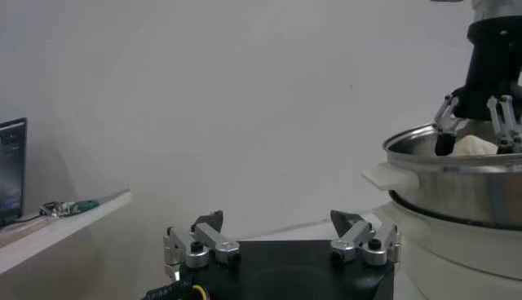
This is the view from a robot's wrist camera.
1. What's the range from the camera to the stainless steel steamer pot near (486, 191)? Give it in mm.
253mm.
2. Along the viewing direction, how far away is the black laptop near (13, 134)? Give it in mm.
654mm.
